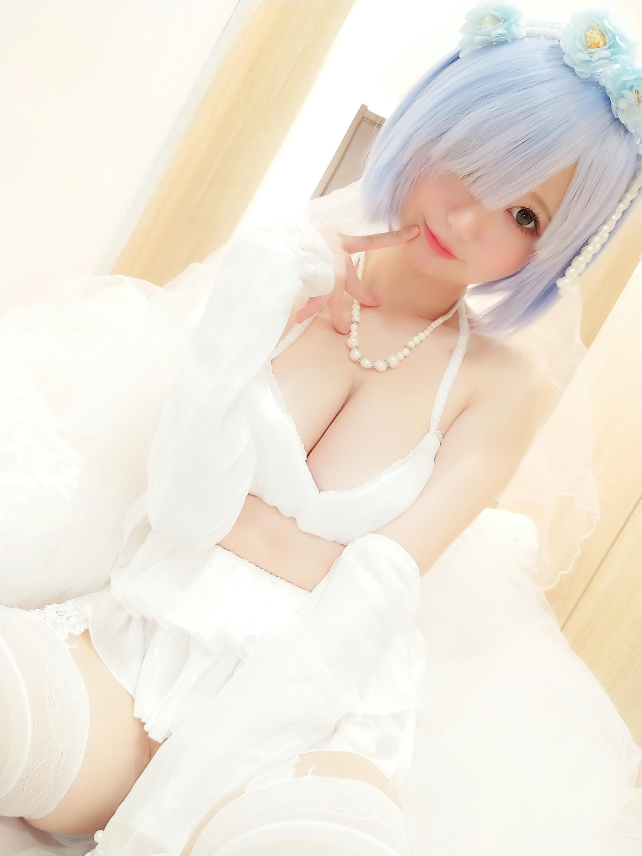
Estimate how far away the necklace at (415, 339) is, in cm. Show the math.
Endpoints: (358, 259), (460, 303)
Actual size ≈ 12.2 cm
Apparent size = sqrt((460 - 358)^2 + (303 - 259)^2) = 111 px
Focal length ≈ 620 px
Distance from the camera = focal length * actual size / apparent size = 620 * 12.2 / 111 = 68.1 cm
